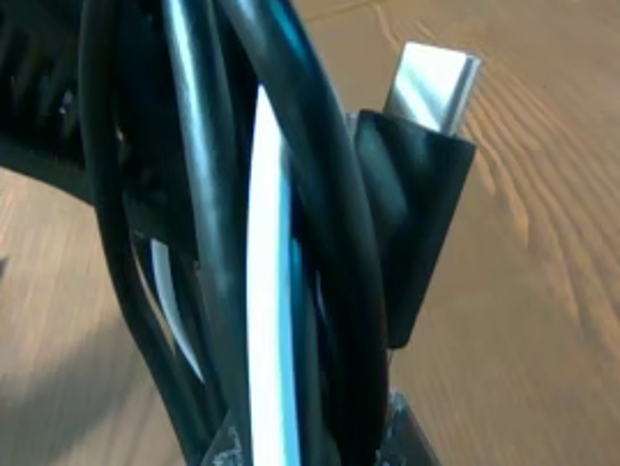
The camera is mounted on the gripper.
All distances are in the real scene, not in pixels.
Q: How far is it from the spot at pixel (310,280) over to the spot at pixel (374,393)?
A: 1.5 centimeters
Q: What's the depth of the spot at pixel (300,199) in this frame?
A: 7.6 centimeters
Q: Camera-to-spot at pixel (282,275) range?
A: 7.4 centimeters
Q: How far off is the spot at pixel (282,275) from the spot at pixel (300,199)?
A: 0.8 centimeters
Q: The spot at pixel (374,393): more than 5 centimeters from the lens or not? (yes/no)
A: Yes
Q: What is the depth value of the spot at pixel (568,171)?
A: 52.4 centimeters
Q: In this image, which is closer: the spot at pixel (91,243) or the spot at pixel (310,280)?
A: The spot at pixel (310,280)
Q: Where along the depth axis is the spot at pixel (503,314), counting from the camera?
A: 42.9 centimeters
